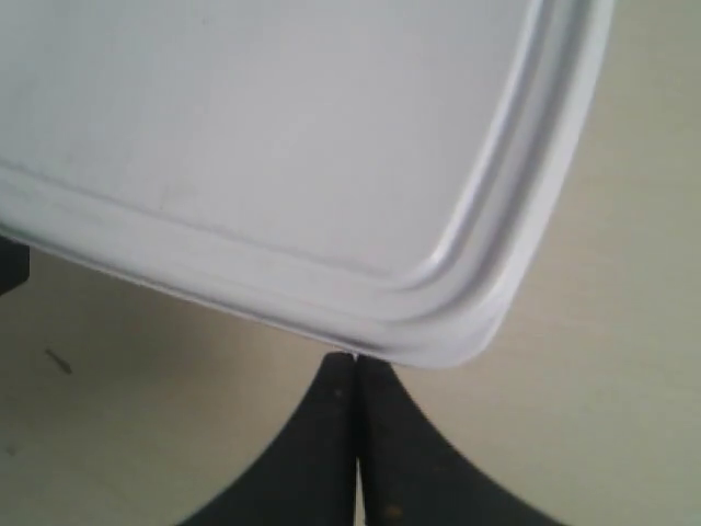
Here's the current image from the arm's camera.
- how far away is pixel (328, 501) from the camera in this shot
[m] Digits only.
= 0.065
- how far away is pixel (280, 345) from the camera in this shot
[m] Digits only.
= 0.187
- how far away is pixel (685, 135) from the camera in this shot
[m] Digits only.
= 0.179
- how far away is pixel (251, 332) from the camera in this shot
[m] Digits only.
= 0.191
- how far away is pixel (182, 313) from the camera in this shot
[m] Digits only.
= 0.197
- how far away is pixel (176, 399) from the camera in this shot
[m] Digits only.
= 0.189
